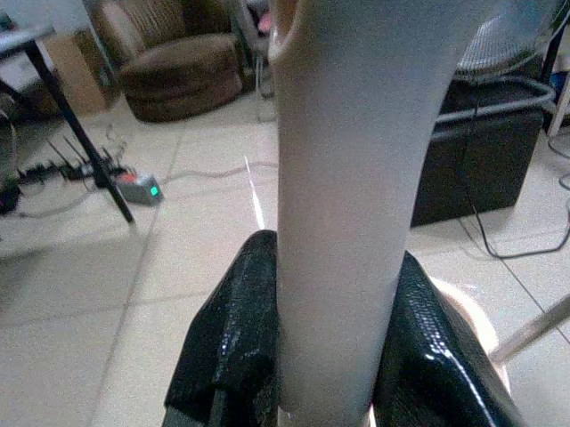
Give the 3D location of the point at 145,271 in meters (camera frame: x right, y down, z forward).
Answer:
(-0.423, 0.166, 1.075)

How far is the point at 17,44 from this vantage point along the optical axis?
2.730 ft

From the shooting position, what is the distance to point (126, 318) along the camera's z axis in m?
0.95

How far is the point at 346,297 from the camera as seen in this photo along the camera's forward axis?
5.8cm

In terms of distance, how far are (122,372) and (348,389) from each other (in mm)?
935

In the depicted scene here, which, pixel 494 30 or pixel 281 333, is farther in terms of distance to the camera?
pixel 494 30

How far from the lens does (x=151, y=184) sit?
1.31 m

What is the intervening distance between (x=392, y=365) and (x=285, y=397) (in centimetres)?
2.3

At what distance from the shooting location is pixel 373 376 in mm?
69

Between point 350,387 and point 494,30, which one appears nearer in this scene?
point 350,387

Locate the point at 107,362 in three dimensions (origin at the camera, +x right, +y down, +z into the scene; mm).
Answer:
(-435, 353, 869)

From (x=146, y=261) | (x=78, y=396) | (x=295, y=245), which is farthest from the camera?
(x=146, y=261)

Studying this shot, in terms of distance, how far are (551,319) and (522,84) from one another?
879 millimetres

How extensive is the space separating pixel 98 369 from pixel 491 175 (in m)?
1.12

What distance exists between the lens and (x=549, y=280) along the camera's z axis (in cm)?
85.8

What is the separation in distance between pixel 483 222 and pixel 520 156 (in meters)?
0.20

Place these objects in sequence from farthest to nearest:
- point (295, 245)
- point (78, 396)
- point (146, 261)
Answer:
point (146, 261) → point (78, 396) → point (295, 245)

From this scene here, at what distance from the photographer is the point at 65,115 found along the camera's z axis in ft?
3.31

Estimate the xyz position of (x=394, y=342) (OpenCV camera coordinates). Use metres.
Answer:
(0.018, 0.021, 0.062)

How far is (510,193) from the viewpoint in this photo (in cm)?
102.4

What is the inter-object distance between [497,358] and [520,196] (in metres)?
0.84

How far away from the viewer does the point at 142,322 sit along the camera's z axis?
0.94 m

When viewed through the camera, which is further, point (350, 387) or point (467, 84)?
point (467, 84)
